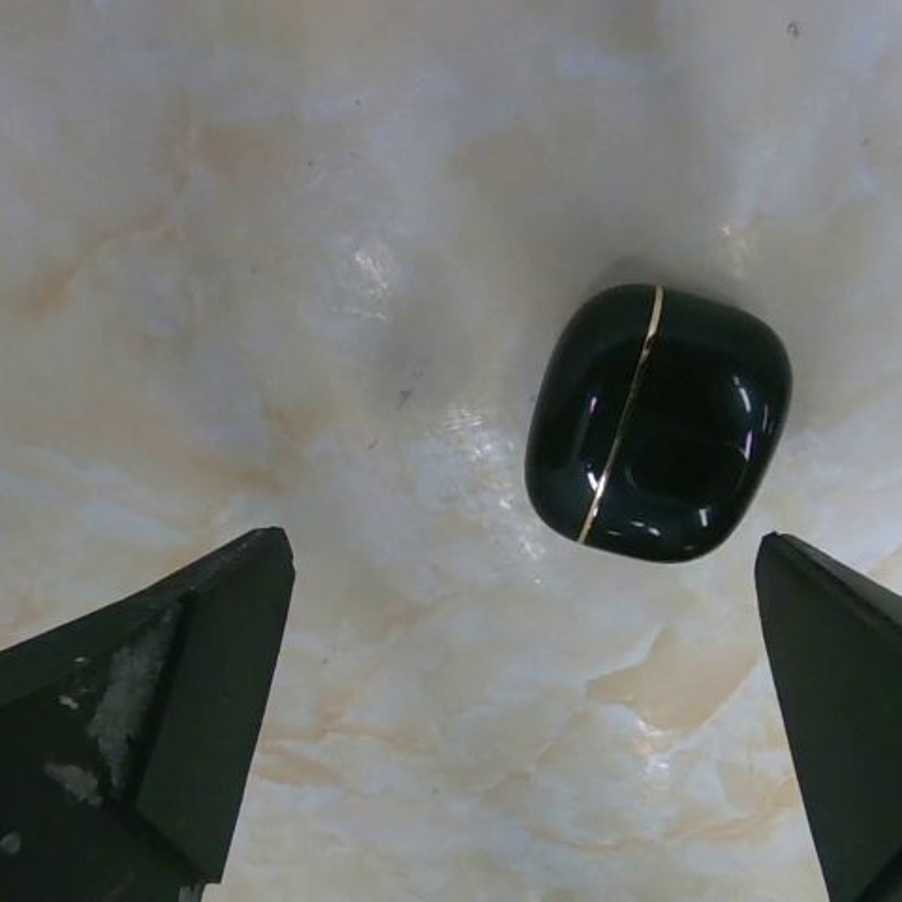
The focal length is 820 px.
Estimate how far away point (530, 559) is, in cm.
18.9
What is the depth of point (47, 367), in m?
0.182
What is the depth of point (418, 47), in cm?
14.1
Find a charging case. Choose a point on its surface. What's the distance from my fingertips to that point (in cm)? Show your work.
Where the fingertips would meet: pixel (516, 556), depth ≈ 14.9 cm
Charging case: pixel (660, 423), depth ≈ 14.4 cm
Forward = object depth - fingertip depth = 14.4 - 14.9 = -0.5 cm
Right of the fingertips ≈ 2.5 cm
Down from the fingertips ≈ -2.4 cm
Straight-line distance = √(forward² + right² + down²) = √((-0.5)² + 2.5² + (-2.4)²) = 3.5 cm
